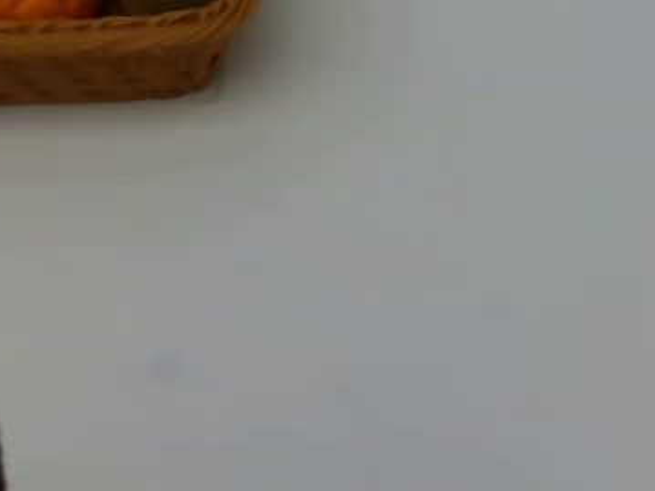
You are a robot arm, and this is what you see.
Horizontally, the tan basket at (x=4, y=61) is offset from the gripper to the left.
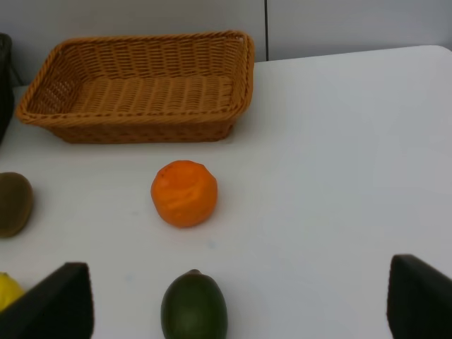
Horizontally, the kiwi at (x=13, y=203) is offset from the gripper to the left.
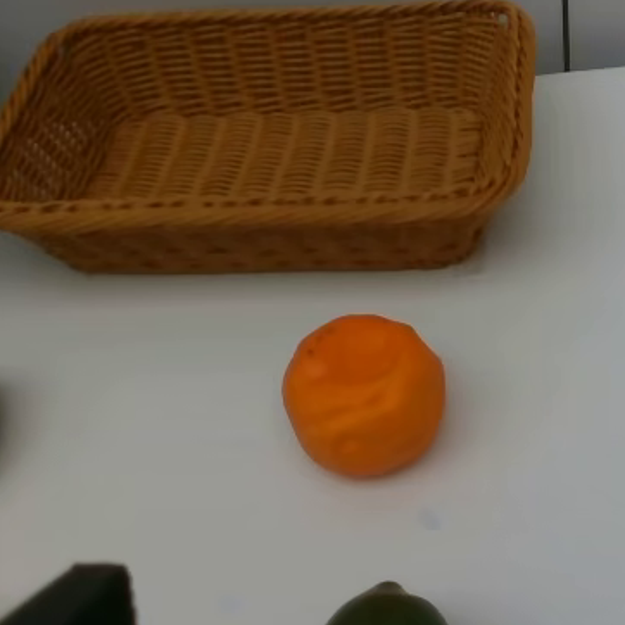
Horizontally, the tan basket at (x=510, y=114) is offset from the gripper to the right.
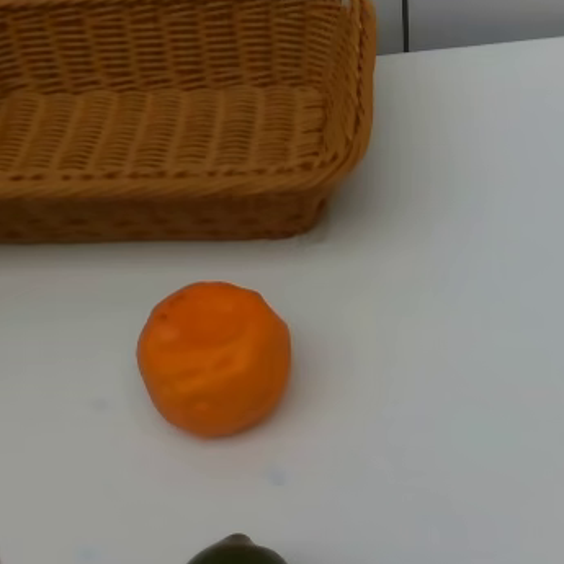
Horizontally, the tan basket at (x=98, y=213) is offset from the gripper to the left.
